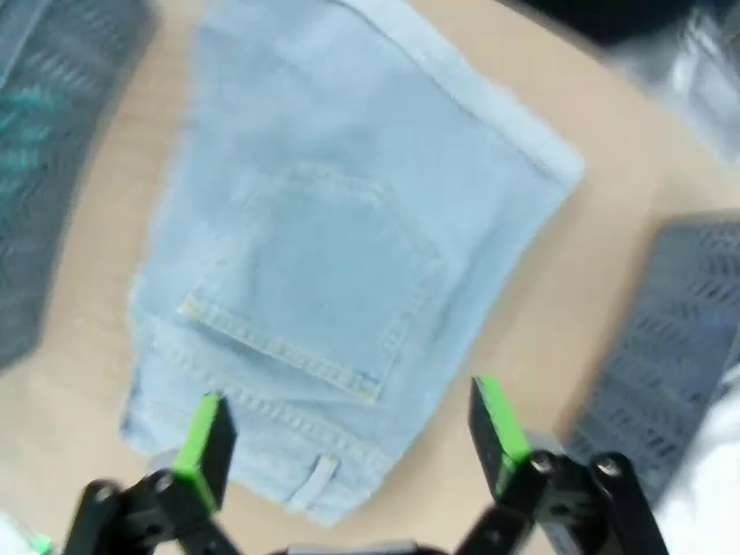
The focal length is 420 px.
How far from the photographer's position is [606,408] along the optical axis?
27.0 centimetres

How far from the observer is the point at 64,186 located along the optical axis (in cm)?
22.7

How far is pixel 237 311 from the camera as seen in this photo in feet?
0.79

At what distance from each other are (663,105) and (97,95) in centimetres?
44.0

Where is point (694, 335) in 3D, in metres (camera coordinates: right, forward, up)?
(0.204, 0.208, -0.030)

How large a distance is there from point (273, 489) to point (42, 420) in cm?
21.2

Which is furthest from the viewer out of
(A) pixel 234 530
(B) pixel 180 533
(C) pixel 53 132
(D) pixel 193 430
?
(A) pixel 234 530

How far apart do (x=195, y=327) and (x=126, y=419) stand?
0.308 ft

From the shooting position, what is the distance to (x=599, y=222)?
0.28 meters

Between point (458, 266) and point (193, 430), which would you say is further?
point (458, 266)

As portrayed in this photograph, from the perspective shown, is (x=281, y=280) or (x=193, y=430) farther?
(x=281, y=280)

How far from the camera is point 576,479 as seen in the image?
87 mm

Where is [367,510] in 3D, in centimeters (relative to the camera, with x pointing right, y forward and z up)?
(-0.2, 29.7, -17.3)

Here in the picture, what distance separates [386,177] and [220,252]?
109 millimetres

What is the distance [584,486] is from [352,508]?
21.6 cm

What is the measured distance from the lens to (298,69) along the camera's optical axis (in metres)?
0.23

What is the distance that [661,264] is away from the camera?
0.871 feet

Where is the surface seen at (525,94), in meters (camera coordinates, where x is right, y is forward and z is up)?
(0.111, 0.266, 0.139)

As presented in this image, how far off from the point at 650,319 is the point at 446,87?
0.706ft

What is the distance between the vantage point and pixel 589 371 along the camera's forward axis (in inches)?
11.77

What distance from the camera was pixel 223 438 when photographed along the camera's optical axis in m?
0.12

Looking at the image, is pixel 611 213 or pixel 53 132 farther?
pixel 611 213

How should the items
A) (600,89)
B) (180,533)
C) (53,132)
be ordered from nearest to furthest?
(180,533) → (53,132) → (600,89)
